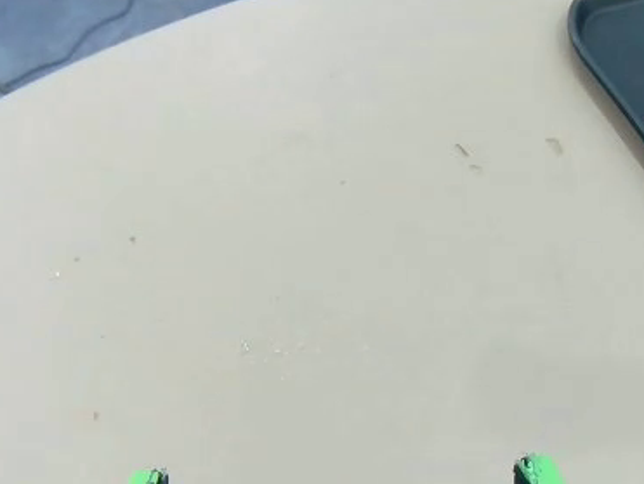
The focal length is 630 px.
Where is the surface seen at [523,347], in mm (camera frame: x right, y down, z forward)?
(102, 53, 305)

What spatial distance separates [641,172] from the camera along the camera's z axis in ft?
1.141

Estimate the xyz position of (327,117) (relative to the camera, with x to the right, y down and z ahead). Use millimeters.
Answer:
(2, -73, 365)

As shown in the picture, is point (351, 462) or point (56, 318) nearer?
point (351, 462)

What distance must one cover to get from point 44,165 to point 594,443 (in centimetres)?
34.8

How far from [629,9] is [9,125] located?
0.435 m

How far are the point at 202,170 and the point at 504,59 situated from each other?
20.1 cm

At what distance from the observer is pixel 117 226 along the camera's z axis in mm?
339

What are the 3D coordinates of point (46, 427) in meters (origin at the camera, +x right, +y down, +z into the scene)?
(-0.144, 0.092, 0.293)

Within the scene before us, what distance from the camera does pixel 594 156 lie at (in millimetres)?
352

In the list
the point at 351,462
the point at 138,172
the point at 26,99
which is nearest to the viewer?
the point at 351,462

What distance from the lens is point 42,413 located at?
0.296 m

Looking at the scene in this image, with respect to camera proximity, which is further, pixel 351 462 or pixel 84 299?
pixel 84 299

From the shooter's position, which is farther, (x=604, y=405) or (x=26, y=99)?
(x=26, y=99)

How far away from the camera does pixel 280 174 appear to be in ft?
1.148

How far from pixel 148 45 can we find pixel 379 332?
0.241 metres

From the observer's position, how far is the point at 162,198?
345 mm

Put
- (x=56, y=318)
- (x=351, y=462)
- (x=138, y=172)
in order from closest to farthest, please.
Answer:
(x=351, y=462) → (x=56, y=318) → (x=138, y=172)

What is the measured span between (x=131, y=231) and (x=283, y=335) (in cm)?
10.5

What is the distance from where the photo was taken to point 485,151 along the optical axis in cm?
35.4

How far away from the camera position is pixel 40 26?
159.5 cm

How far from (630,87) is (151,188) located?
0.307 meters

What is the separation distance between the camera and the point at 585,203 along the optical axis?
33.9 centimetres
